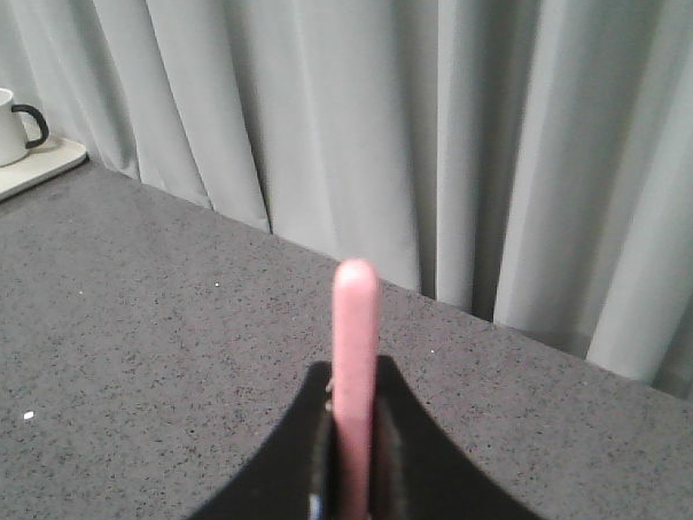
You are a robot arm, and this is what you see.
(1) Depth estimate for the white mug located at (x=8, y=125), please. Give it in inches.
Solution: 30.9 in
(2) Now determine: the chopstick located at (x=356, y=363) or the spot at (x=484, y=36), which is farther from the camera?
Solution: the spot at (x=484, y=36)
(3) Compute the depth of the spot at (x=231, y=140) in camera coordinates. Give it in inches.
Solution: 23.4 in
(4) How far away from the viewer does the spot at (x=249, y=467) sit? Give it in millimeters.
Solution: 76 mm
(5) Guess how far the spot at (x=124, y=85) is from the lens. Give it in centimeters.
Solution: 64.4 cm
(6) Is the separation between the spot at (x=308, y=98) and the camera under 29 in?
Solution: yes
